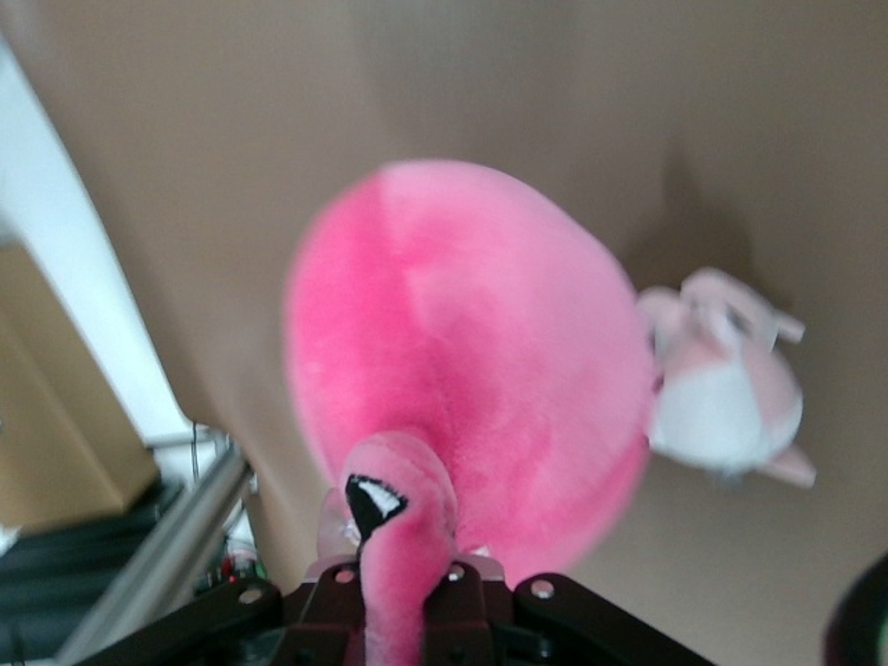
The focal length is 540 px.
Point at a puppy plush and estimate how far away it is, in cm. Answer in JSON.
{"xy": [724, 385], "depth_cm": 36.5}
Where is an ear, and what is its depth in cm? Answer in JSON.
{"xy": [668, 310], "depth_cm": 45.3}
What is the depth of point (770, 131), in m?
0.431
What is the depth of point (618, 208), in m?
0.464
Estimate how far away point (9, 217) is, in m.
0.495
